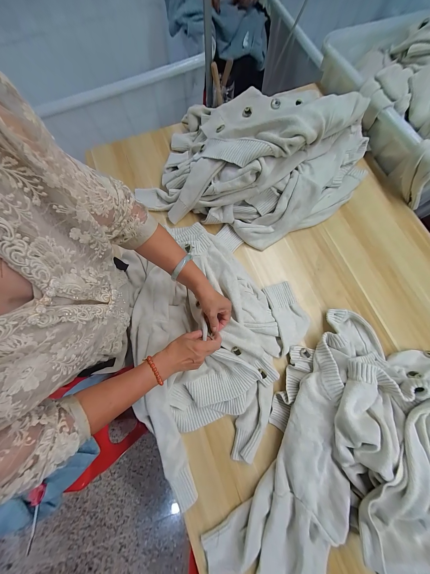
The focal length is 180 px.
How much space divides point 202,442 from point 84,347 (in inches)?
15.53

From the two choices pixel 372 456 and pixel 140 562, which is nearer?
pixel 372 456

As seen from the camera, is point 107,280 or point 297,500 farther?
point 297,500

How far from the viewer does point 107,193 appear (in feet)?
0.925

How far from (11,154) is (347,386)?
64.9 cm

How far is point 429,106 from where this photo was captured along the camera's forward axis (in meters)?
0.579

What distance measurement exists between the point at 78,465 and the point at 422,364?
3.579ft

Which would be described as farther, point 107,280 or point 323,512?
point 323,512

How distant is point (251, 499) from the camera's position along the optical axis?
438 mm

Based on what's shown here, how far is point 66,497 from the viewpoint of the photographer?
3.328 ft

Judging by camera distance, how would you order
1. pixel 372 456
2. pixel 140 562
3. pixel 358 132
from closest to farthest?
pixel 372 456, pixel 358 132, pixel 140 562

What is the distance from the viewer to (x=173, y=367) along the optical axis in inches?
14.56

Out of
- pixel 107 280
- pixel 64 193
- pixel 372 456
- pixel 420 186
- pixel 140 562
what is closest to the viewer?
pixel 64 193

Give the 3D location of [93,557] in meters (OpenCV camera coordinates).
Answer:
(-0.640, 1.423, 0.951)

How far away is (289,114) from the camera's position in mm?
441

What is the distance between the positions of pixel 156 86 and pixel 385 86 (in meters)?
0.838

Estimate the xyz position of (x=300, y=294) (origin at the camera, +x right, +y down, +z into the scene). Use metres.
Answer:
(0.266, 0.023, 0.563)

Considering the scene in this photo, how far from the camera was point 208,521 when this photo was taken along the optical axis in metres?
0.426

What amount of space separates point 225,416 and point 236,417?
0.028 metres

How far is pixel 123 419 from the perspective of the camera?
108.8 cm

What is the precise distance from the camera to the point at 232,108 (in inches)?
22.01

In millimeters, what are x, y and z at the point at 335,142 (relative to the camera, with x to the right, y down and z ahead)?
(384, -460, 575)

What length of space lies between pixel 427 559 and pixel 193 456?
0.471 meters
